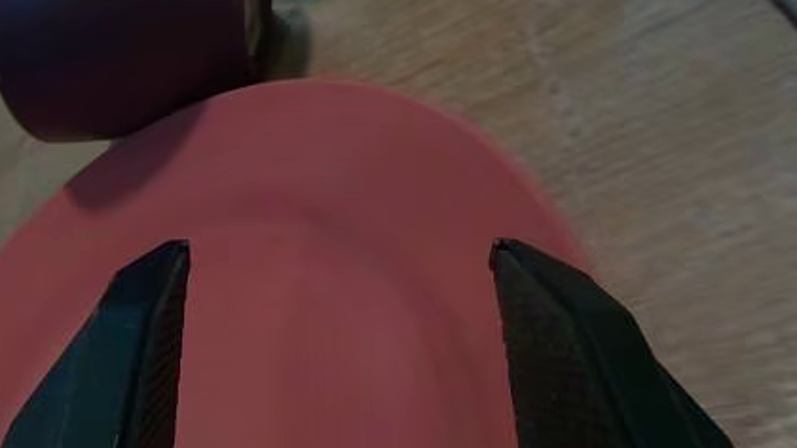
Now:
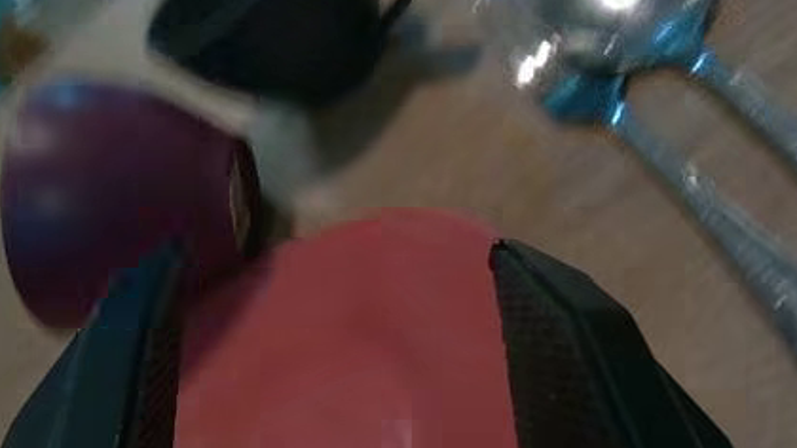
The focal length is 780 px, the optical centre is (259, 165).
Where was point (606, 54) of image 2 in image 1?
out of view
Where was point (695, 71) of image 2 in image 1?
out of view
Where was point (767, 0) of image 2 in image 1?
out of view
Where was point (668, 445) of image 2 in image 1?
on the gripper
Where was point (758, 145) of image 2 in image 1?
out of view
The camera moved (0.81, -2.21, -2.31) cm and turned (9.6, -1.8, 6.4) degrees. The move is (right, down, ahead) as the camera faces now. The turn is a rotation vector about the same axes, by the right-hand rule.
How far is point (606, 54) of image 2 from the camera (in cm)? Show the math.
In image 1: out of view, so can't triangulate
Depth ≈ 19.4 cm
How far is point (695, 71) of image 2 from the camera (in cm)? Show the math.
In image 1: out of view, so can't triangulate
Depth ≈ 17.6 cm
